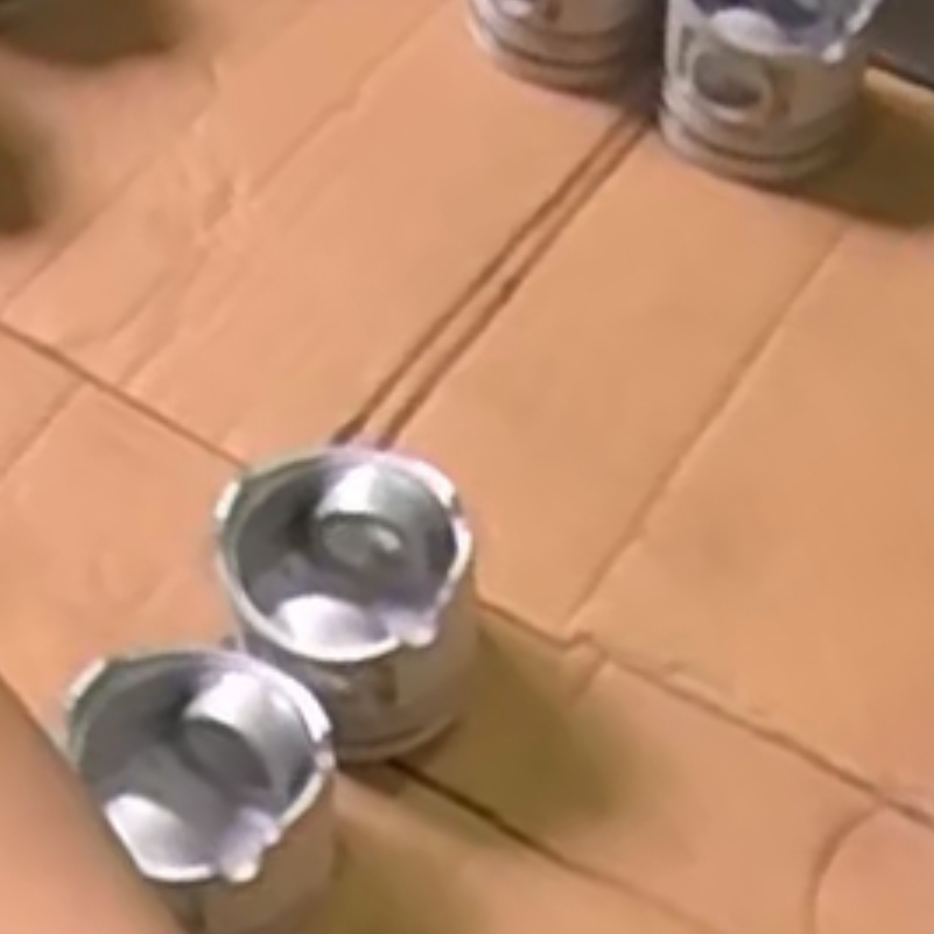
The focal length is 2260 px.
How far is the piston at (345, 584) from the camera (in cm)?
86.2
